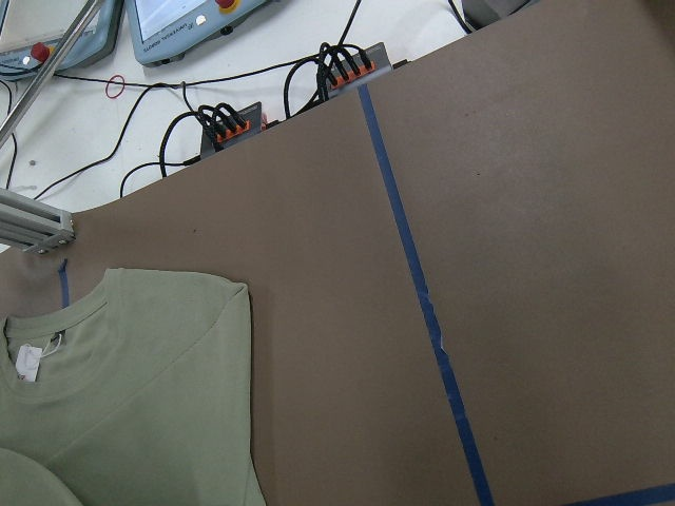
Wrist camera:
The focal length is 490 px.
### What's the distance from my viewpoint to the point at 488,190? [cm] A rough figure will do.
42 centimeters

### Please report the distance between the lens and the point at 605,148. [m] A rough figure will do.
0.39 meters

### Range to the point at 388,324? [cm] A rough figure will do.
42 centimeters

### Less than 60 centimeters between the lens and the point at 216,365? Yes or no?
yes

